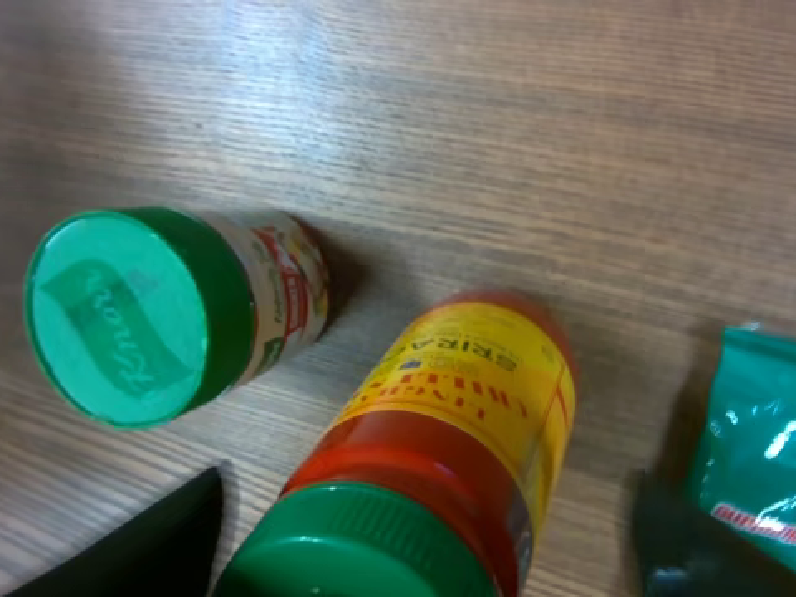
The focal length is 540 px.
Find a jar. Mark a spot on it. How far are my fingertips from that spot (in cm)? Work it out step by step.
Where the fingertips would meet: at (426, 494), depth ≈ 9.5 cm
Jar: at (176, 297), depth ≈ 14.8 cm
Ahead = object depth − fingertip depth = 14.8 − 9.5 = 5.3 cm
Right of the fingertips ≈ -6.9 cm
Down from the fingertips ≈ -3.5 cm
Total distance = √(ahead² + right² + down²) = √(5.3² + (-6.9)² + (-3.5)²) = 9.4 cm
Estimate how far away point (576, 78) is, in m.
0.190
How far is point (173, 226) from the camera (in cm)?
15.3
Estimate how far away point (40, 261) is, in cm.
15.9
